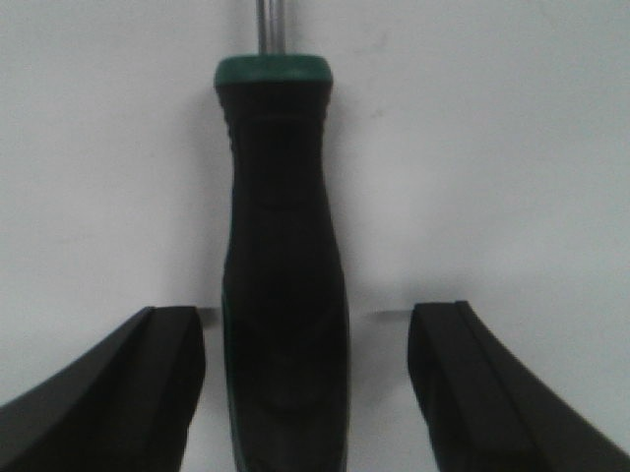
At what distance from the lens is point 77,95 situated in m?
0.118

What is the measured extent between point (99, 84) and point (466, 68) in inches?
3.47

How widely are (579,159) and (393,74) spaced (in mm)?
52

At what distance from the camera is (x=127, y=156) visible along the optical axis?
12.1cm

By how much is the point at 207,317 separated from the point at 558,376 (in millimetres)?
97

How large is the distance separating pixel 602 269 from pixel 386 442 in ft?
0.244

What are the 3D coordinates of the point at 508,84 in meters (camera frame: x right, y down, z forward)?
(0.050, -0.032, 0.120)

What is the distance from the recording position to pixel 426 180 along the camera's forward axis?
0.406 feet

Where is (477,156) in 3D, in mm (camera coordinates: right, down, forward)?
(44, -15, 123)

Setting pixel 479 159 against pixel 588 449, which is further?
pixel 479 159

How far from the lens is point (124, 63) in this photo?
0.379 feet

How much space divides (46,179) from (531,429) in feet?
0.381

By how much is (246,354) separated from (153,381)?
0.022 meters

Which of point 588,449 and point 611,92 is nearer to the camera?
point 588,449

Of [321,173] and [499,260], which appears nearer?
[321,173]

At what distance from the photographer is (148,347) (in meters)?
0.099

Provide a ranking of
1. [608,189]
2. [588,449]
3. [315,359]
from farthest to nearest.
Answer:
[608,189]
[315,359]
[588,449]

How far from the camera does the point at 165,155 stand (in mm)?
121

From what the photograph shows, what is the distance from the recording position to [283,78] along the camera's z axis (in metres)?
0.095

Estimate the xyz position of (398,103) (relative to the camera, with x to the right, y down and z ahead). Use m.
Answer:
(0.023, -0.027, 0.120)

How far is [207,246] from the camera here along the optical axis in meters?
0.125

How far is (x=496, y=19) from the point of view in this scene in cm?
11.7

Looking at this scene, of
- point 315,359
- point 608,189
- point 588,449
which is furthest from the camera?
point 608,189
